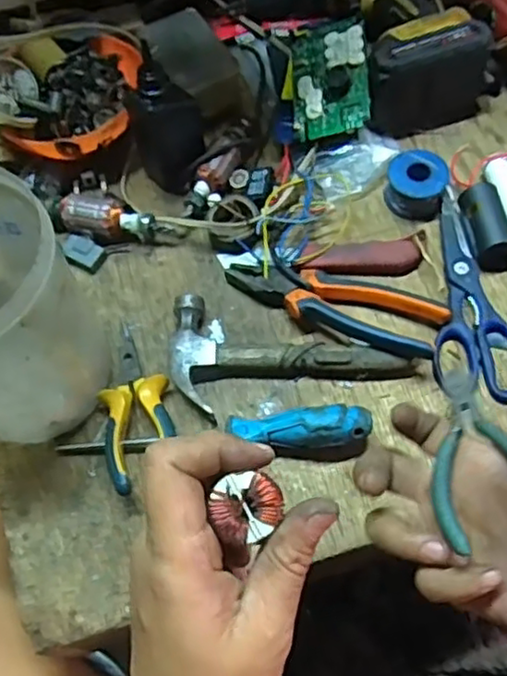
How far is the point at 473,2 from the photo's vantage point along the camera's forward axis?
67.7cm

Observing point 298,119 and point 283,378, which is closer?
point 283,378

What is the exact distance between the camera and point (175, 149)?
2.072ft

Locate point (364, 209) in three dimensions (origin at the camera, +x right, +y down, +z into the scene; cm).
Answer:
(10.4, -11.8, 63.8)

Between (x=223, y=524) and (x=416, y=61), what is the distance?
51.4cm

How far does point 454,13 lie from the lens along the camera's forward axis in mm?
640

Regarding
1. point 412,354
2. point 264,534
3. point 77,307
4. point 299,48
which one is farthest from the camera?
point 299,48

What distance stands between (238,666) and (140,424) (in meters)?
0.337

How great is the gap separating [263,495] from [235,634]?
5.0 cm

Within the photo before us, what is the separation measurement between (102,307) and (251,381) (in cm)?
15.3

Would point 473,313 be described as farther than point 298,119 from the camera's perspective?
No

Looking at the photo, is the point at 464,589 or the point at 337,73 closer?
the point at 464,589

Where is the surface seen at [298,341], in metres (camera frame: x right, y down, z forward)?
(0.039, 0.004, 0.575)

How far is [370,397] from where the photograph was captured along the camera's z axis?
54.6cm

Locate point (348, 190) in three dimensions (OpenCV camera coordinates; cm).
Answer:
(8.9, -13.5, 64.3)

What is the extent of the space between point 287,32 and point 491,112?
227mm

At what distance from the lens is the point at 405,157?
62.2cm

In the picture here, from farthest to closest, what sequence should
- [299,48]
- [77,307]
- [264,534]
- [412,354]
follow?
[299,48]
[412,354]
[77,307]
[264,534]

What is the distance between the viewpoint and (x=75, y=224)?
24.19 inches

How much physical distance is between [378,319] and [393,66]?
22.4 cm

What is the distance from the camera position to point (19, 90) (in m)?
0.651

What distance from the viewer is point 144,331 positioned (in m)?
0.587

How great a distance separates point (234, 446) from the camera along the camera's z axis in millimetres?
239
